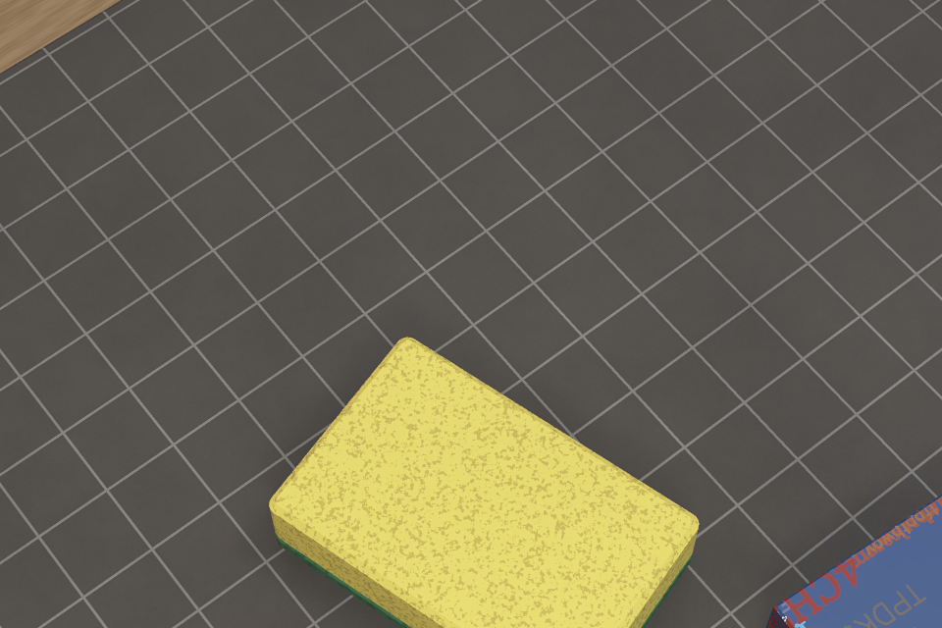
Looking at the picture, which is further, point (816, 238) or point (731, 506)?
point (816, 238)

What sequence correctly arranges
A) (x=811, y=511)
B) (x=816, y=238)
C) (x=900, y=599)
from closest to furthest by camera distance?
(x=900, y=599), (x=811, y=511), (x=816, y=238)

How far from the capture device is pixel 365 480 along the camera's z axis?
59.6 cm

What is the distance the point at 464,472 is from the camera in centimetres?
59.7

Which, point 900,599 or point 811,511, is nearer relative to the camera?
point 900,599

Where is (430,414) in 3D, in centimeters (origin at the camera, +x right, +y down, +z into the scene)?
(-1.2, 2.9, 60.5)

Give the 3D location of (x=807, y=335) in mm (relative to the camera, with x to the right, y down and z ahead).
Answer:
(104, 7, 650)

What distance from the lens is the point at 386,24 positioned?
706mm

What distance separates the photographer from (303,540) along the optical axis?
596mm

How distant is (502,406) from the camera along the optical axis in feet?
1.99

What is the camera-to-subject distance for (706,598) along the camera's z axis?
0.61 m

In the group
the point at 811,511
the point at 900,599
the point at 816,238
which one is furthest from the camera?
the point at 816,238

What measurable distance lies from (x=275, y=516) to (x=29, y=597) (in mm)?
78

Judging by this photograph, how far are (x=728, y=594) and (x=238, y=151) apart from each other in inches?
8.43

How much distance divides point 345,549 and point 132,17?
0.22 m

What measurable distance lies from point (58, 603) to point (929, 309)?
0.28 metres

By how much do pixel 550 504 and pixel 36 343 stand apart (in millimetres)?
173

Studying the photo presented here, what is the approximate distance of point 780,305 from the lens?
2.147 feet

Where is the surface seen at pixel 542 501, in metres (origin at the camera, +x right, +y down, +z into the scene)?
(0.020, 0.053, 0.592)

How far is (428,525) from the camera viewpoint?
23.20 inches

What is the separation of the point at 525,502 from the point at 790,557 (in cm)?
8.3

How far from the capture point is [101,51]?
70.2cm
